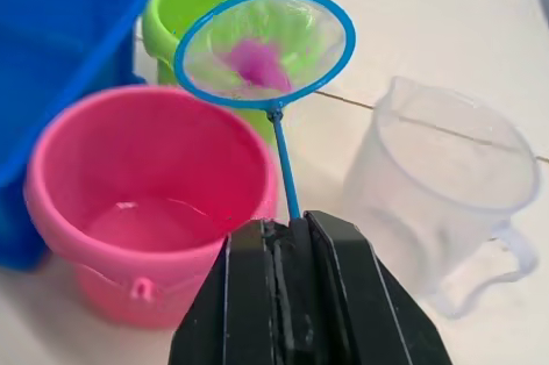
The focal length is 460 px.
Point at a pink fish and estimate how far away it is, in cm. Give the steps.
Position in the image: (255, 61)
Endpoints: (228, 57), (283, 70)
Size in pixels = sqrt((283 - 228)^2 + (70 - 57)^2) = 57 px
Physical size: about 2.6 cm
Depth = focal length * physical size / size in pixels = 460 * 2.6 / 57 = 21.0 cm
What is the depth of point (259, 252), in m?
0.074
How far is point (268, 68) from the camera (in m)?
0.201
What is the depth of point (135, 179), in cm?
26.7
